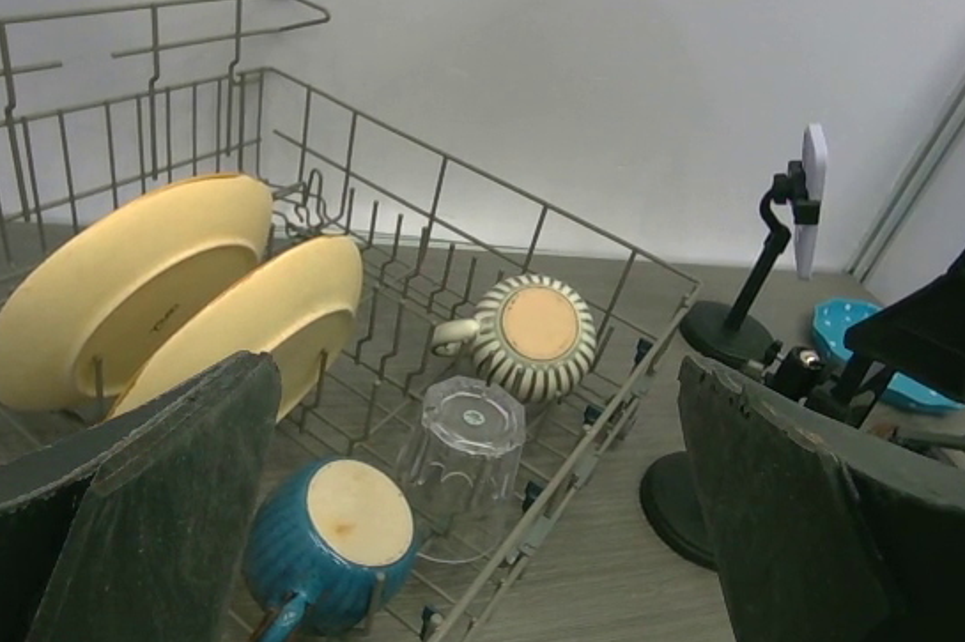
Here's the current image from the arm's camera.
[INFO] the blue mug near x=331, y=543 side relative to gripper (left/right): left
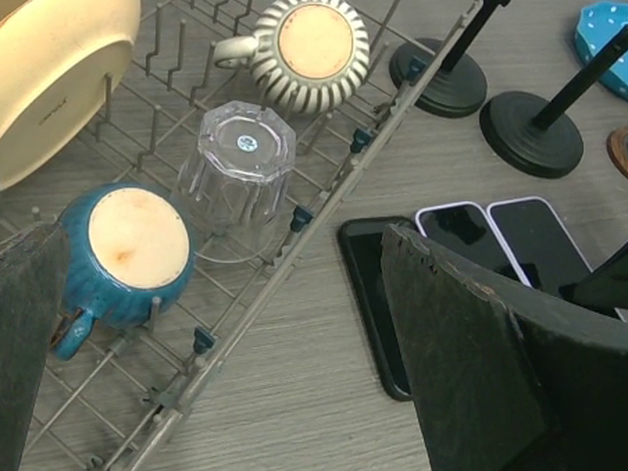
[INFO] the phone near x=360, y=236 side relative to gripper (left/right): right
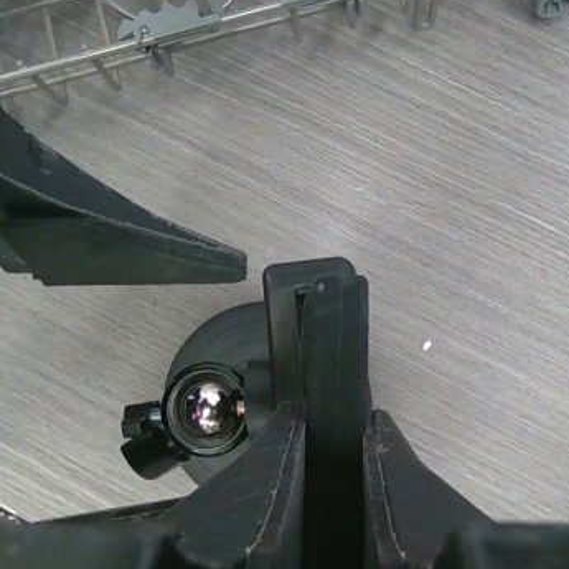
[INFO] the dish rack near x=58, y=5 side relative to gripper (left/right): left
